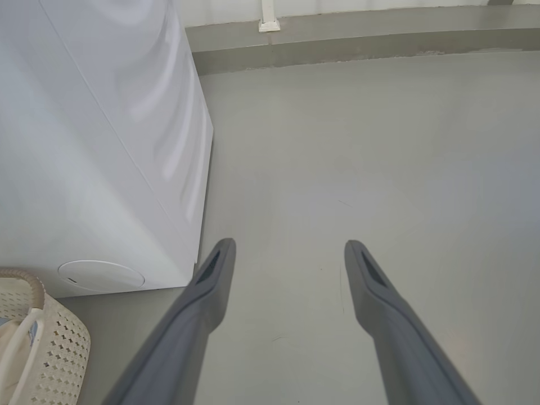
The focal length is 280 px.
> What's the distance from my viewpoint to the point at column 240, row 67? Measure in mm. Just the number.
890
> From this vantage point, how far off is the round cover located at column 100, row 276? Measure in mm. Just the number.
377
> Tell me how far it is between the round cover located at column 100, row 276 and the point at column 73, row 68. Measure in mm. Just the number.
272
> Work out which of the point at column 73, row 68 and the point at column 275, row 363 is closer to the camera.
point at column 73, row 68
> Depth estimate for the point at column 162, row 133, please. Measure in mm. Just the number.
366
